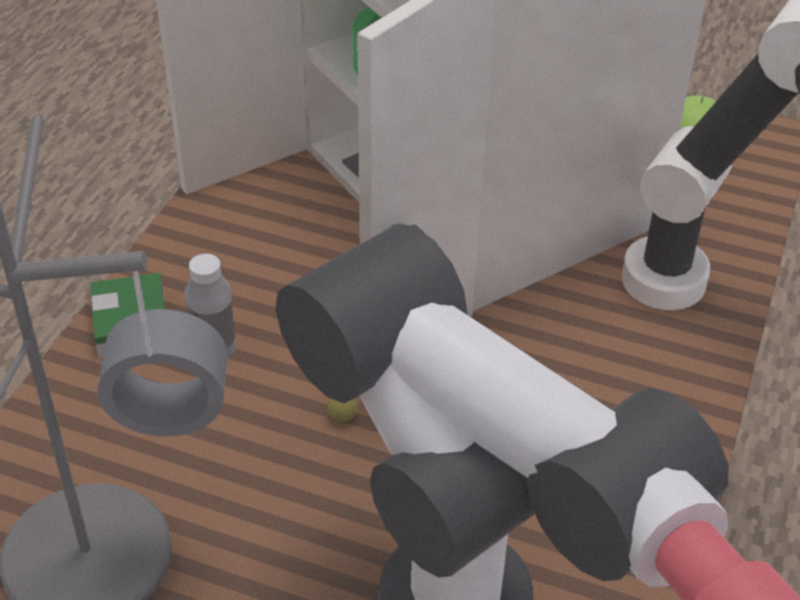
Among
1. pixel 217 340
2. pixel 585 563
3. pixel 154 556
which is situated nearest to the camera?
pixel 585 563

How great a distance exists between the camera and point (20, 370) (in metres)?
2.43

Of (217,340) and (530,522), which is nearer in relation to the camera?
(217,340)

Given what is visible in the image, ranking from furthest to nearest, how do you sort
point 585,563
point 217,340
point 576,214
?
1. point 576,214
2. point 217,340
3. point 585,563

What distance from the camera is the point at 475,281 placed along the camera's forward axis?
137.1 centimetres

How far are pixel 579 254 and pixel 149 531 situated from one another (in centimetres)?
57.5

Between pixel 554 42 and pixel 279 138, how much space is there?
0.46m

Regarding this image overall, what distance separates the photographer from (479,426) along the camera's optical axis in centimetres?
95.0

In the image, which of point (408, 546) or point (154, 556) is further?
point (154, 556)

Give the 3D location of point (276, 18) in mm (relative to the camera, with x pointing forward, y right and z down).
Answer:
(1450, -139, -316)

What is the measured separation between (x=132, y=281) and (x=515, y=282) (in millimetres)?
414

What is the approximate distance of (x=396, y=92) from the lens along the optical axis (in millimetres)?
1069

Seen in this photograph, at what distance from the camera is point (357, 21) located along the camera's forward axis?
1.45 metres

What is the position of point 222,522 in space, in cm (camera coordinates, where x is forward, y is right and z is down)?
(119.5, -16.4, 20.6)

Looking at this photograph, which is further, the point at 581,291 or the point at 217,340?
the point at 581,291

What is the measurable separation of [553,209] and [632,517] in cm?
53.5

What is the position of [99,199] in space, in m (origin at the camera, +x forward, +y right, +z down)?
(2.793, -0.650, -0.217)

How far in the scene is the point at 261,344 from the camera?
136.0cm

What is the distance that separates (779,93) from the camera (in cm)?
118.7

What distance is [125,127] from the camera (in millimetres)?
2980

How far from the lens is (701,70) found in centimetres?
318.0

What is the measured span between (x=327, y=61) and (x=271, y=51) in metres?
0.07

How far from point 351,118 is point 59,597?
721 mm
